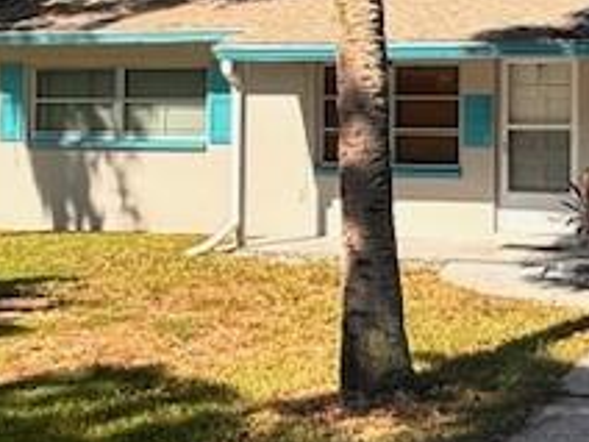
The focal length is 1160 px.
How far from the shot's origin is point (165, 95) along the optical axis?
1596cm

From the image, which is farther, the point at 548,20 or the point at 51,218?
the point at 51,218

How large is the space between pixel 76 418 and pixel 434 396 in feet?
6.48

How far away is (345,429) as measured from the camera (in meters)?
6.18

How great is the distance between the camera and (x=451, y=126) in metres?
14.2

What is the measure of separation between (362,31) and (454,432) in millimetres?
2250

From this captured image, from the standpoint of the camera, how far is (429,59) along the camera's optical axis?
13275mm

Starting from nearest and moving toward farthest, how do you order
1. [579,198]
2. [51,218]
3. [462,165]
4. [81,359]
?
[81,359] → [579,198] → [462,165] → [51,218]

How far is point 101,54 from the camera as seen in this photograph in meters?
16.1

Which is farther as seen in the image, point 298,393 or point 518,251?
point 518,251

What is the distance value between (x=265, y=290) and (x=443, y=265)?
7.17ft

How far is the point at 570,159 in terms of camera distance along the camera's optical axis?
528 inches

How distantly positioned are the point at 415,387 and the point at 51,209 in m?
10.7

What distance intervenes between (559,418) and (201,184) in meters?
9.90

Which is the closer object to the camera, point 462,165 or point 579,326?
point 579,326

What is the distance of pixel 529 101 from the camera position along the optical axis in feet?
44.9

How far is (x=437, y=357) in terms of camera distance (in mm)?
7790

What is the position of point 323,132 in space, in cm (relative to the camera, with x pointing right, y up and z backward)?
(38, 112, -1476)

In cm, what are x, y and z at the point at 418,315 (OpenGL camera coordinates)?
(99, -76, -931)

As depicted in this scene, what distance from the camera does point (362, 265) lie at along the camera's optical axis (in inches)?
257

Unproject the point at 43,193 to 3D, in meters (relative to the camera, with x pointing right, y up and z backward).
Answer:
(-3.32, 0.39, -16.60)

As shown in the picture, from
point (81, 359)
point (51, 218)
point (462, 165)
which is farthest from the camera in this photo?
point (51, 218)

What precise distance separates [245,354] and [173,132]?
800cm
